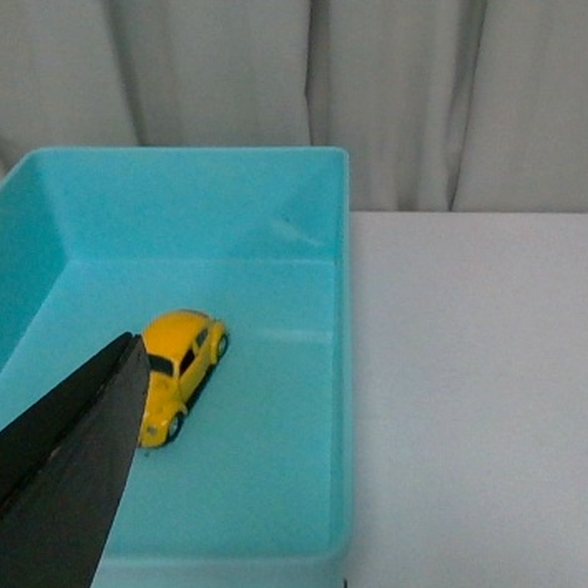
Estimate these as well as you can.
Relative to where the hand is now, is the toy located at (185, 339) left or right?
left

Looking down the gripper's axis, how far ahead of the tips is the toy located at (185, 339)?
about 21.7 cm

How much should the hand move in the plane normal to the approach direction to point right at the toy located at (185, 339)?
10.2 cm left and 19.5 cm down

